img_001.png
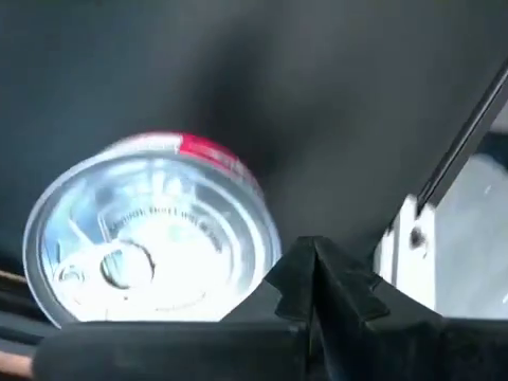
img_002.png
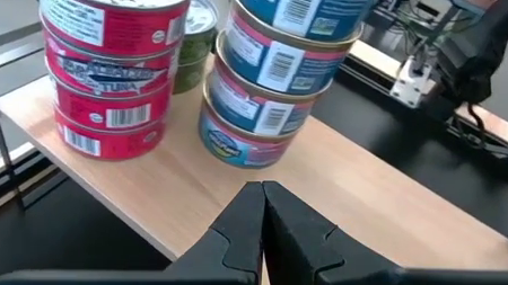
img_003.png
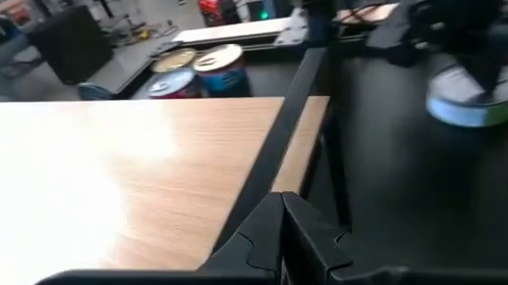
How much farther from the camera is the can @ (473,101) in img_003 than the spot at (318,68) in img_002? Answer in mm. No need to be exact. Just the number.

105

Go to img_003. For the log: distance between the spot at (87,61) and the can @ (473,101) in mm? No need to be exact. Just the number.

3761

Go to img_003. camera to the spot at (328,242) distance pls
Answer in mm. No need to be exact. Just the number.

68

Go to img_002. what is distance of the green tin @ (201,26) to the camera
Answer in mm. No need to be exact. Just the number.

303

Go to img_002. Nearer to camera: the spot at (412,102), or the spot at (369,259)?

spot at (369,259)

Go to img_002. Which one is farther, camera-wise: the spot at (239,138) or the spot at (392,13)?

spot at (392,13)

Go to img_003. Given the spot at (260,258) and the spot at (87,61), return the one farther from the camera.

spot at (87,61)

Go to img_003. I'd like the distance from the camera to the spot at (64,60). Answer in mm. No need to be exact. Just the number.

3189

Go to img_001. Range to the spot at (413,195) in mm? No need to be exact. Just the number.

165

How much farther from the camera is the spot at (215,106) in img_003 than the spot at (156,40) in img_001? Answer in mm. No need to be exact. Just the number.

84

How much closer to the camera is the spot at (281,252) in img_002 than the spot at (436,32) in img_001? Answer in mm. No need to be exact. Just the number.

59

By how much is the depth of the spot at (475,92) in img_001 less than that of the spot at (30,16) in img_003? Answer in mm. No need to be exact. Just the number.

2963

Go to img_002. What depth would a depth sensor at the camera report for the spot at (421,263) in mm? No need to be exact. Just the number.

287

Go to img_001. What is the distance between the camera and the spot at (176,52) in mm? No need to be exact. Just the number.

138

